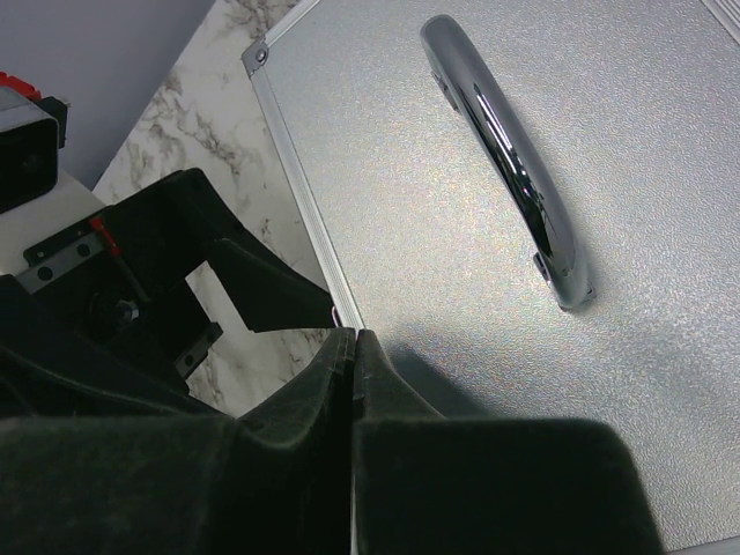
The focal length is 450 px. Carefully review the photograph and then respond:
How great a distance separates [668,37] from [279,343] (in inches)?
13.07

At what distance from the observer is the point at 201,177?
0.249m

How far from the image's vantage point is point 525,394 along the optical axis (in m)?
0.137

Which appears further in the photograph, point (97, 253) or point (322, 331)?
point (322, 331)

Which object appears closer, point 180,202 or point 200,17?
point 180,202

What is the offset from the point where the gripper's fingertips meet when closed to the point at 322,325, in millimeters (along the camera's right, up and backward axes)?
(-23, -5, -102)

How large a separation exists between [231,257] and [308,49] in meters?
0.112

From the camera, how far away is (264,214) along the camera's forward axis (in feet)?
1.358

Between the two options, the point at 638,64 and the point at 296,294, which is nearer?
the point at 638,64

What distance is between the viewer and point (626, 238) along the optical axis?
0.129 m

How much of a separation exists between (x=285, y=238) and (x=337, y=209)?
225 millimetres

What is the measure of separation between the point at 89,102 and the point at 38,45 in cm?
7.4

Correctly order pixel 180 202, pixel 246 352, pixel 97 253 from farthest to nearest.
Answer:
pixel 246 352, pixel 180 202, pixel 97 253

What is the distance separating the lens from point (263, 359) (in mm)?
396

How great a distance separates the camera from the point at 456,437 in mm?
32

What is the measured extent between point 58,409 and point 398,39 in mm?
201

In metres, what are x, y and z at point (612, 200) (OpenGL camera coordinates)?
(0.070, 0.024, -0.132)

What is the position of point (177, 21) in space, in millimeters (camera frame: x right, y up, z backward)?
(-227, 301, -519)

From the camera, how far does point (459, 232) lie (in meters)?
0.157

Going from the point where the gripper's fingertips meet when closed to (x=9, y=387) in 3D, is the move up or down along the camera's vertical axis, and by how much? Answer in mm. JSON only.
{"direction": "down", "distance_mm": 20}

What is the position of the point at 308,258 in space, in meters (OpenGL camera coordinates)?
(-0.055, 0.019, -0.384)

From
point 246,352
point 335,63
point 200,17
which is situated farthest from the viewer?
point 200,17

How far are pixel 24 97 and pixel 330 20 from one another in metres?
0.129

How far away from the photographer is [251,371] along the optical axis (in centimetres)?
40.1

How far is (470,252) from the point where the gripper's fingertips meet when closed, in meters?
0.048

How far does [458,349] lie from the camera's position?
151 mm

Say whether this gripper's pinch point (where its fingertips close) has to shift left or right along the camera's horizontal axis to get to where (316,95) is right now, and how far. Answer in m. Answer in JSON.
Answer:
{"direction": "left", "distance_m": 0.019}
